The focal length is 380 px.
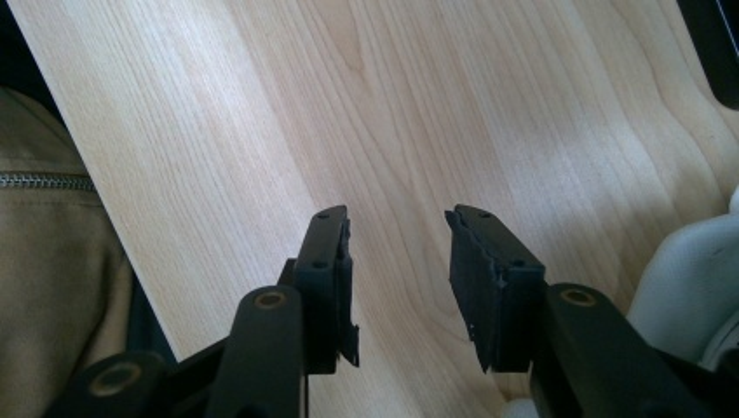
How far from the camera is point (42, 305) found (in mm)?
181

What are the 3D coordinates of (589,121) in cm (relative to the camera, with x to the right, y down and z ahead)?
(8.9, -3.5, 15.1)

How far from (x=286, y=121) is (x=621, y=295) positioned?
0.155 metres

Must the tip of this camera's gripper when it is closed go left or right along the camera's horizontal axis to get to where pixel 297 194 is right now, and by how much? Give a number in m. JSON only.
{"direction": "left", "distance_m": 0.038}

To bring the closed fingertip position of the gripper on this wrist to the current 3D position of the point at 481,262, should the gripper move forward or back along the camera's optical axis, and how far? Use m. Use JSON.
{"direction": "back", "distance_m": 0.034}

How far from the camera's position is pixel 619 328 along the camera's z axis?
6.1cm

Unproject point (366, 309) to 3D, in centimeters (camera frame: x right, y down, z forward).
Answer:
(-0.1, 4.2, 15.8)

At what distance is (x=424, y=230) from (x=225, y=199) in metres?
0.083

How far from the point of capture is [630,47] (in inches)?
5.85

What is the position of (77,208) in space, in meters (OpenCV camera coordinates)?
(-0.151, 0.000, 0.195)

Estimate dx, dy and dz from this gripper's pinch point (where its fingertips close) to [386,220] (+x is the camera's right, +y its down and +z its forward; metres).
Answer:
(-0.002, -0.002, 0.043)

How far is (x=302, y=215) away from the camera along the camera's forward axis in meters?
0.156

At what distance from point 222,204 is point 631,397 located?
147mm

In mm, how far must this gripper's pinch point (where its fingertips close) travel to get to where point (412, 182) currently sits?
46

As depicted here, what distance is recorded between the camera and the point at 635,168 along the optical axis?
0.151 meters

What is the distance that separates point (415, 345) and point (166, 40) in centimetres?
16.3

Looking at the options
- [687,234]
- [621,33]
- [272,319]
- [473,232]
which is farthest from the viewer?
[621,33]

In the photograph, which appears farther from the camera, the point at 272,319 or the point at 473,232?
the point at 473,232

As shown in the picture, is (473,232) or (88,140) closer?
(473,232)

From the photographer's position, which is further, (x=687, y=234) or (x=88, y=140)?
(x=88, y=140)

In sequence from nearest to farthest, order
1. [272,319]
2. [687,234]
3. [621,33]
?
[272,319]
[687,234]
[621,33]

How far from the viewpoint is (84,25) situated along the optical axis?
6.17 inches

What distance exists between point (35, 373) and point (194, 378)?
0.592 feet

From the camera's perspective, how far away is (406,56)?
0.152 meters

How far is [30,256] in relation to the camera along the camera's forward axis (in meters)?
0.177

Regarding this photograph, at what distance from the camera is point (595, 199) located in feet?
0.500

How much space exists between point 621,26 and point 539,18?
3.2cm
